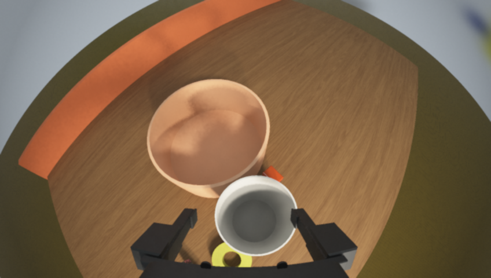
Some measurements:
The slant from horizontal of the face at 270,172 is 0°.
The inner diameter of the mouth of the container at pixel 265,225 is 81 mm.
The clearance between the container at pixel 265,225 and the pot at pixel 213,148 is 18 mm.
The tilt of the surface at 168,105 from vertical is 1°.
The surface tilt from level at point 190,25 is 90°.
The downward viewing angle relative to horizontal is 62°.
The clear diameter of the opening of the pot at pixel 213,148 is 200 mm.
